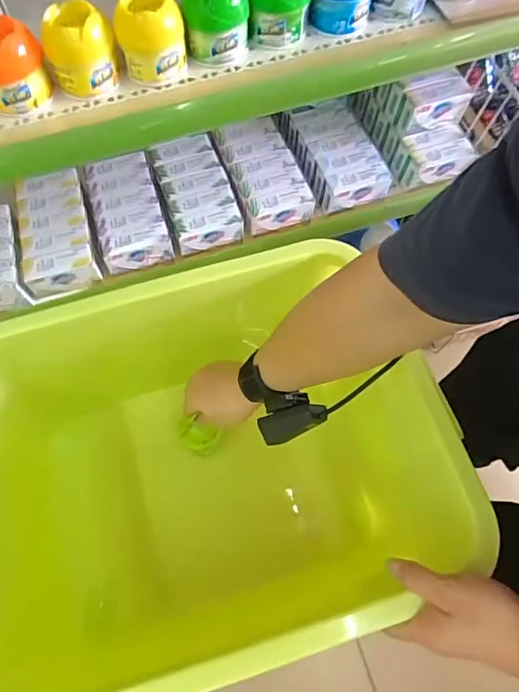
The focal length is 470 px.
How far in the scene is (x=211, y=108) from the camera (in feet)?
1.561

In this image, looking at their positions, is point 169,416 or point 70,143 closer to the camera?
point 70,143

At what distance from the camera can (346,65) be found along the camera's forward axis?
496mm

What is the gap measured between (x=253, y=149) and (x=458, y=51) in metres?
0.313

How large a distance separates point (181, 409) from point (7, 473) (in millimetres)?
255

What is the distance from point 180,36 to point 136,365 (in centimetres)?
40.1

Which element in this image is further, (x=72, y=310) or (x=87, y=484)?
(x=87, y=484)

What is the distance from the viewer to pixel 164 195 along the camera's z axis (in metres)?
0.697

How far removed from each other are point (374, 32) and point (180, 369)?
485mm

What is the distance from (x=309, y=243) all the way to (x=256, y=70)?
188 millimetres

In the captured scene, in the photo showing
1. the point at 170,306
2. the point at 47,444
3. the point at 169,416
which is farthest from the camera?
the point at 169,416

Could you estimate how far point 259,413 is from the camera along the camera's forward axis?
20.53 inches

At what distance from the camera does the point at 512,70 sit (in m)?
0.786

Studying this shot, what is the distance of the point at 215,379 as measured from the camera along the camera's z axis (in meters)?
0.535

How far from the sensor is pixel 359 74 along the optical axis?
1.640 ft

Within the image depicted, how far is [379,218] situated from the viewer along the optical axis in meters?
0.788

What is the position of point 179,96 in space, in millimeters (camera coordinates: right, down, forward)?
(-81, -250, 459)

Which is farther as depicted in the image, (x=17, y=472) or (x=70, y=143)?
(x=17, y=472)

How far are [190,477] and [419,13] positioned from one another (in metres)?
0.657

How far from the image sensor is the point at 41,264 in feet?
2.111

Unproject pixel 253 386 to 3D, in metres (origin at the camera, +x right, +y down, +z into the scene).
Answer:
(-0.007, 0.041, 0.482)

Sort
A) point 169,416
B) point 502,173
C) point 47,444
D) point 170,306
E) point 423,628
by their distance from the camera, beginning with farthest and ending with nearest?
point 169,416, point 47,444, point 170,306, point 423,628, point 502,173

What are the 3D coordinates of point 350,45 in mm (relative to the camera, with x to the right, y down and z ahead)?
(95, -317, 490)
